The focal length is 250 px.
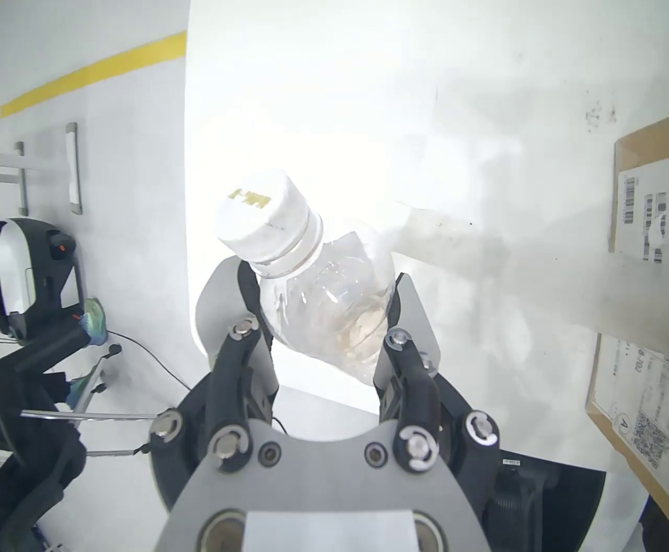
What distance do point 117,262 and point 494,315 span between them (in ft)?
5.394

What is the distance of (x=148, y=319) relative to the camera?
1279mm

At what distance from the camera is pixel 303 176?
0.254m

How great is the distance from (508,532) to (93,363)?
2147 millimetres

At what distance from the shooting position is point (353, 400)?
0.286 meters

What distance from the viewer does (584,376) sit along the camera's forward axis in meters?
0.207

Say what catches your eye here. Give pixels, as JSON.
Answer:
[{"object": "clear plastic bottle", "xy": [324, 298]}]

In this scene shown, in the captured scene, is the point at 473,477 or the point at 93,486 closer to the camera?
the point at 473,477

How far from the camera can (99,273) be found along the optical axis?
1338 mm

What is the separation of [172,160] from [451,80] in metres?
1.191

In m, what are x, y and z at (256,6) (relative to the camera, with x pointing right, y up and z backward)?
(-0.072, 0.280, -0.235)

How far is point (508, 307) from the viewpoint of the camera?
21.8 centimetres

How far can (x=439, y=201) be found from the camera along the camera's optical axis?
0.219 metres

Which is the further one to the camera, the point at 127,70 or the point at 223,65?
the point at 127,70

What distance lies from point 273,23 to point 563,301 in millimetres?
377

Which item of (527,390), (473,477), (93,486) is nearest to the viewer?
(473,477)

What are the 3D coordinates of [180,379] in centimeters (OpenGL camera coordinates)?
(-77.5, -53.4, -129.1)

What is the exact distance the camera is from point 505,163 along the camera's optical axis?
19.8cm
